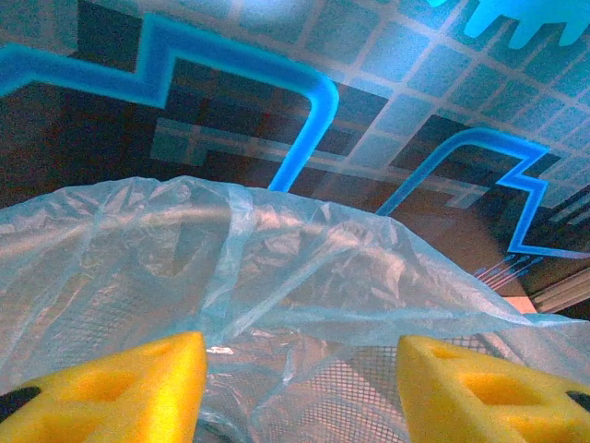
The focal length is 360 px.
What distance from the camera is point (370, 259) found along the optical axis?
13.3cm

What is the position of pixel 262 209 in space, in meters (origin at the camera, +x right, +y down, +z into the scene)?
(-0.011, -0.004, 0.126)

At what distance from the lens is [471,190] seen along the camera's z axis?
345mm

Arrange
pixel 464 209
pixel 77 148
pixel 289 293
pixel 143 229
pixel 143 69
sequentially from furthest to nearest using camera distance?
pixel 464 209 > pixel 77 148 > pixel 143 69 > pixel 289 293 > pixel 143 229

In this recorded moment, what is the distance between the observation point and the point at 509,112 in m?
0.27

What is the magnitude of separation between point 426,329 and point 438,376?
71 millimetres

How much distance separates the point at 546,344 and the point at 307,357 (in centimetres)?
10.9

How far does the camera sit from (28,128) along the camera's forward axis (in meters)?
0.19

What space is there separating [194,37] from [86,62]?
5.3 centimetres

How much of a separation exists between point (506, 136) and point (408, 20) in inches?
6.01

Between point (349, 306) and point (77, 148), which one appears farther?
point (77, 148)

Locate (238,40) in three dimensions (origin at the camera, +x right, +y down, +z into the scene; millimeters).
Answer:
(-28, -91, 179)

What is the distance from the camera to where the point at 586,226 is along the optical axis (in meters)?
0.48

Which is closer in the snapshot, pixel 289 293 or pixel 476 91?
pixel 289 293

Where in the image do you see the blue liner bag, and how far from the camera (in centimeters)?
(277, 268), 12.8 centimeters

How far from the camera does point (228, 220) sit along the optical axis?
0.12 meters

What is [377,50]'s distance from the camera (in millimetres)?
201

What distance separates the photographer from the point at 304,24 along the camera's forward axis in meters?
0.18
